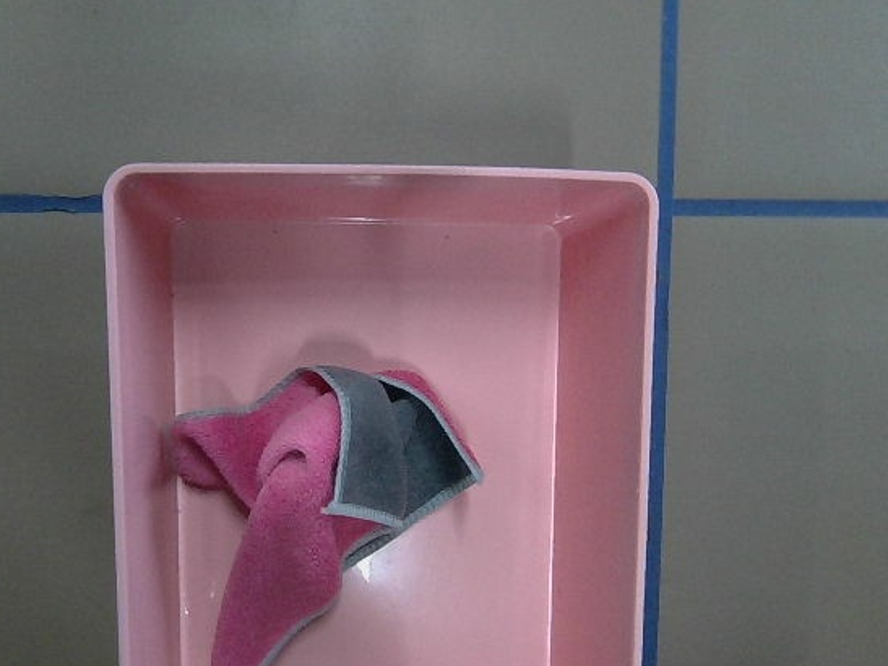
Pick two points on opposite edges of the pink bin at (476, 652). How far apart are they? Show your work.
Physical size ≈ 24.2 cm
Edge pixels: (114, 469), (646, 469)
Size in the image = 646 - 114 = 532 px
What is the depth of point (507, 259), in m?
0.438
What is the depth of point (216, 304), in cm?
42.3
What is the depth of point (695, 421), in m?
0.460
